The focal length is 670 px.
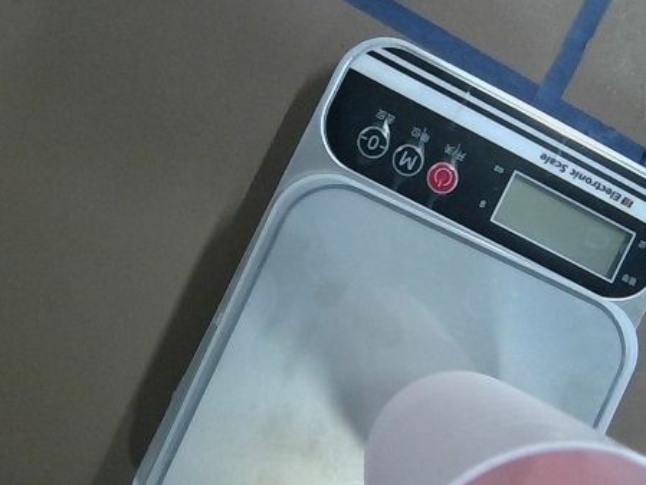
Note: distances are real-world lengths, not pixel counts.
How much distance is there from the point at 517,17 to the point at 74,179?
185mm

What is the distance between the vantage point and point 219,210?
26.1 centimetres

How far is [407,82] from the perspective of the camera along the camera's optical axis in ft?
0.80

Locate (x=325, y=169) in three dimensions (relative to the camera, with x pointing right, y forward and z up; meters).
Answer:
(0.001, 0.243, 0.027)

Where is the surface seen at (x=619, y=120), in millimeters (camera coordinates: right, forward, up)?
(121, 271, 50)

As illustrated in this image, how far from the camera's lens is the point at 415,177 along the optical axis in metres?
0.25

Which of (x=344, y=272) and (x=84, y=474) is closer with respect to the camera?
(x=344, y=272)

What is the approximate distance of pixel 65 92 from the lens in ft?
0.83

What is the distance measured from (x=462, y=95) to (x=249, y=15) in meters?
0.09

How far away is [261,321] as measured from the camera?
238 millimetres

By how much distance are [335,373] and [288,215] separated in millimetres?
59

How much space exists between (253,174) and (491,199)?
91 mm

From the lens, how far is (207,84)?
0.843 ft

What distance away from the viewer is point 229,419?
0.24m

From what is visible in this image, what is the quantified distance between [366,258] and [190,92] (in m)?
0.09

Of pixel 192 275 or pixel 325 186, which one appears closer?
pixel 325 186

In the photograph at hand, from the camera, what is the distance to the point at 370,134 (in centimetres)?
24.3

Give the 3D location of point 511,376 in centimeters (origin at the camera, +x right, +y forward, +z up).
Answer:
(6.9, 24.5, -4.9)

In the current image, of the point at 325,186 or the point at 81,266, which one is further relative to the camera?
the point at 81,266

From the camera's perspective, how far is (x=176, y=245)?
10.26 inches

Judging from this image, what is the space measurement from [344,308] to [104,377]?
0.10 metres
